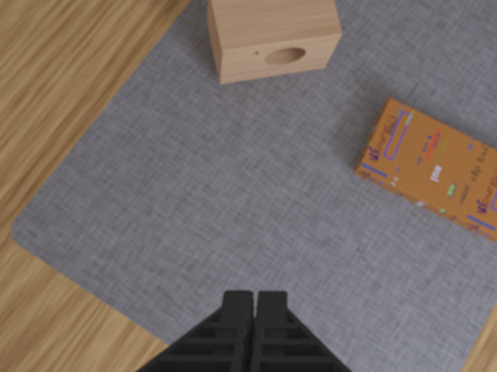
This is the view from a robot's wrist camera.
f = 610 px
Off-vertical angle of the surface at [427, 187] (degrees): 90 degrees
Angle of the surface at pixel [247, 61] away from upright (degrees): 0 degrees
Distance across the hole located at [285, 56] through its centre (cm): 2.9 cm
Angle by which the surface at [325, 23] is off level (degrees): 0 degrees
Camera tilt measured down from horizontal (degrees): 78 degrees
